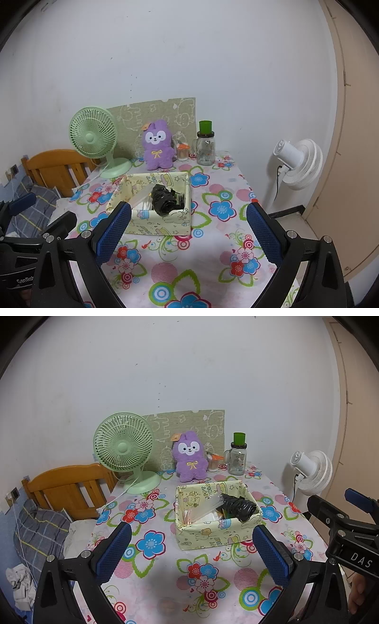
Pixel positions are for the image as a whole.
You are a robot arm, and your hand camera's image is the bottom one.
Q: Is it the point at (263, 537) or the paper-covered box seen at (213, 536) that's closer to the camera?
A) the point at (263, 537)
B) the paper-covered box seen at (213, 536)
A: A) the point at (263, 537)
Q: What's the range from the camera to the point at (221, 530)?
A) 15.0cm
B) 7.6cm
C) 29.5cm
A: C) 29.5cm
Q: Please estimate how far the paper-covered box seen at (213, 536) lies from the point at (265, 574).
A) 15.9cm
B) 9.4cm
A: A) 15.9cm
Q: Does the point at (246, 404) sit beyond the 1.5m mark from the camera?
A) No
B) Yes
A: A) No
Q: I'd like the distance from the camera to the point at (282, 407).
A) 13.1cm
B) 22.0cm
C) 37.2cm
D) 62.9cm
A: D) 62.9cm
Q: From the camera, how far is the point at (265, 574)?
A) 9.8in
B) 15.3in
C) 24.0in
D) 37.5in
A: A) 9.8in
